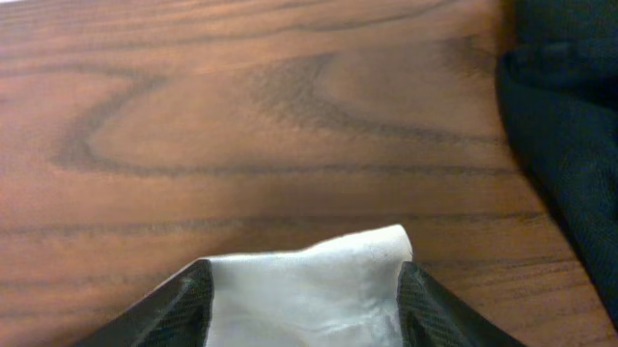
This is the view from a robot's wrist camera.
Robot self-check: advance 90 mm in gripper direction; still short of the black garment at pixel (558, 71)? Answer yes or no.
No.
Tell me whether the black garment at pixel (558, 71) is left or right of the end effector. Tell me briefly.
Right, I think.
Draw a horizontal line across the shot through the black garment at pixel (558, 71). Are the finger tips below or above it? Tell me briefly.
The finger tips appear below the black garment at pixel (558, 71) in the shot.
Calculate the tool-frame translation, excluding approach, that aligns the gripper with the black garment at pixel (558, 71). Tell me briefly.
Move the gripper 87 mm right and 58 mm up.
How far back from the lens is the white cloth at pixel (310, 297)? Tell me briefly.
Depth: 102 mm.
